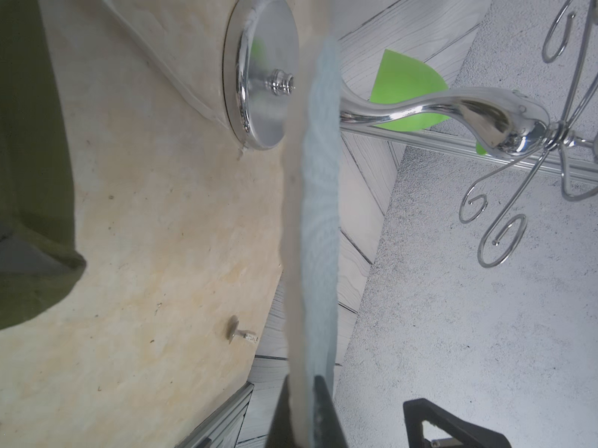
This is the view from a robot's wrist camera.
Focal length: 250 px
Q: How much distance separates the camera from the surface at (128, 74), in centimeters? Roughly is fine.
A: 16 centimeters
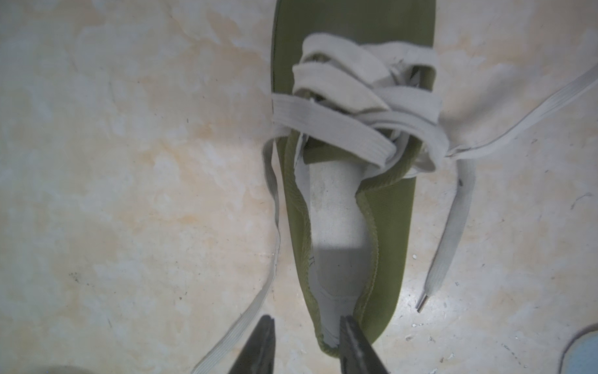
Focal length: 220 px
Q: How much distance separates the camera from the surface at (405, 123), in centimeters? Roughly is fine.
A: 9 centimeters
